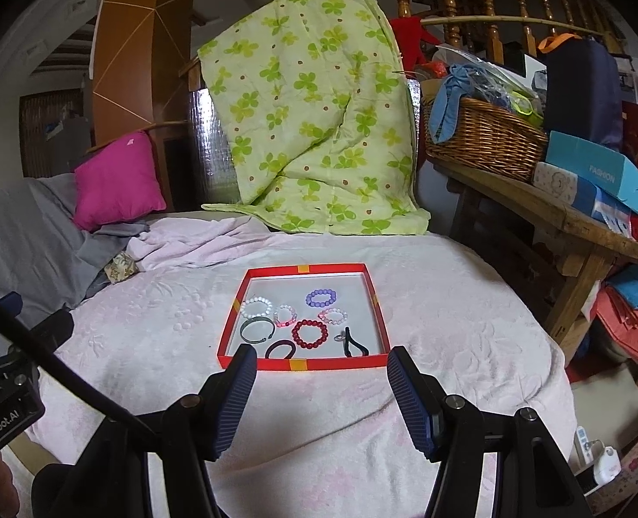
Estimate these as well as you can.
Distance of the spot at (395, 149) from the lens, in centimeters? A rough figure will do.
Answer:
98 centimeters
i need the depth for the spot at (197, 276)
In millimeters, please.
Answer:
640 millimeters
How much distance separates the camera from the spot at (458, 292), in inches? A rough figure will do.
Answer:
21 inches
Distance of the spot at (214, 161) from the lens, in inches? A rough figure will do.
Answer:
43 inches
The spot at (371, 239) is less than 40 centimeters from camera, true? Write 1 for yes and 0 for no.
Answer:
0
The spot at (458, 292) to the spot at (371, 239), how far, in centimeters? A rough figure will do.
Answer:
33 centimeters
